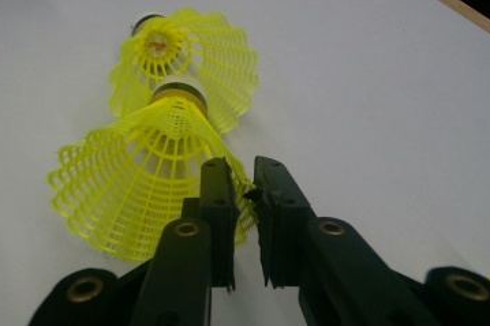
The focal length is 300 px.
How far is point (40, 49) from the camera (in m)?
0.166
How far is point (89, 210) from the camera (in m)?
0.097
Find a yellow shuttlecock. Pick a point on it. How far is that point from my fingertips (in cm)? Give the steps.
Where the fingertips would meet: pixel (238, 179), depth ≈ 11.2 cm
Yellow shuttlecock: pixel (126, 178), depth ≈ 11.1 cm
Forward = object depth - fingertip depth = 11.1 - 11.2 = -0.1 cm
Right of the fingertips ≈ -4.2 cm
Down from the fingertips ≈ -0.1 cm
Distance = √(forward² + right² + down²) = √((-0.1)² + (-4.2)² + (-0.1)²) = 4.2 cm
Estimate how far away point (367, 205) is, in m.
0.147
